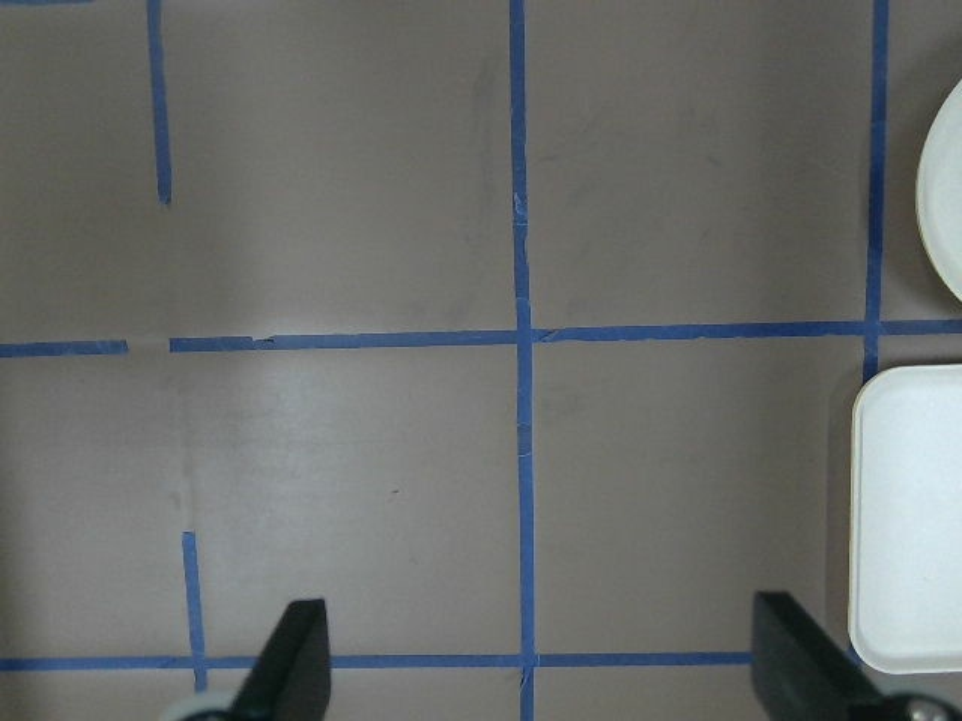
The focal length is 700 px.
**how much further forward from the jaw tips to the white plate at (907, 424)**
Estimated 0.322 m.

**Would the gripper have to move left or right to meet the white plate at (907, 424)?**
Easy: right.

